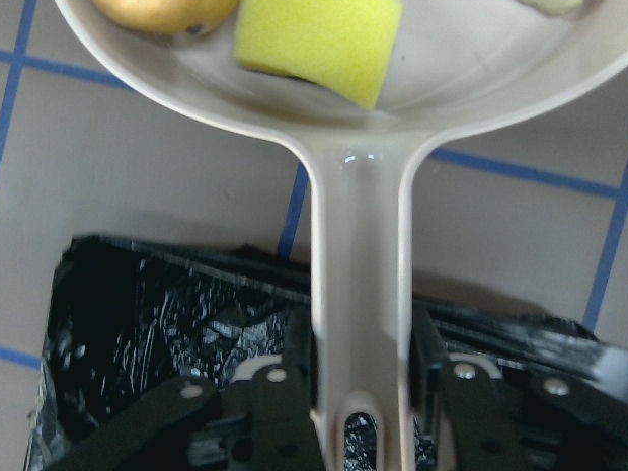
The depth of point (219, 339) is 34.4 cm.
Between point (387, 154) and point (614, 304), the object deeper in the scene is point (614, 304).
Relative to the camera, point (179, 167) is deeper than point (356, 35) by 18.3 cm.
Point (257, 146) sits 37.3 cm from the camera.
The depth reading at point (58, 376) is 35.7 cm.
